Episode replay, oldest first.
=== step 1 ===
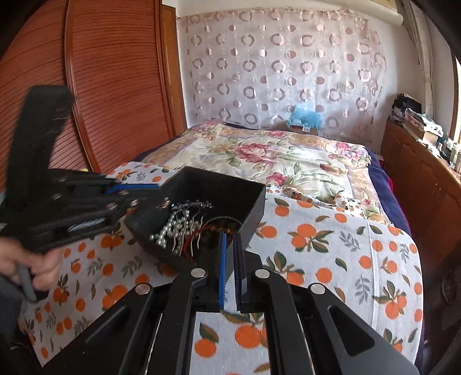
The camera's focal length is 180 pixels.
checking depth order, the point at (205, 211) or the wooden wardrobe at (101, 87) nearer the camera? Pretty sure it's the point at (205, 211).
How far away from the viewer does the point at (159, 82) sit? Estimated at 1025mm.
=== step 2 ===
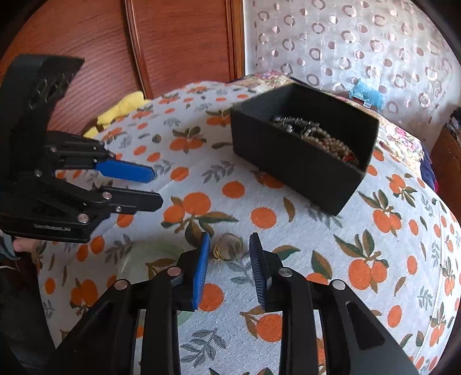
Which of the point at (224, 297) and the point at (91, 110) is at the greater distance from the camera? The farther one is the point at (91, 110).
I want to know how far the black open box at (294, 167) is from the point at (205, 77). Roughly 1133mm in a straight line.
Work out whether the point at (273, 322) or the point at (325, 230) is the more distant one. That would be the point at (325, 230).
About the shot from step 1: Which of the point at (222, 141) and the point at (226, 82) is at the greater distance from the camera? I'd go with the point at (226, 82).
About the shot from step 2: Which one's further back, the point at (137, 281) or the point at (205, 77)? The point at (205, 77) is deeper.
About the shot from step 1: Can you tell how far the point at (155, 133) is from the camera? 1149mm, roughly.
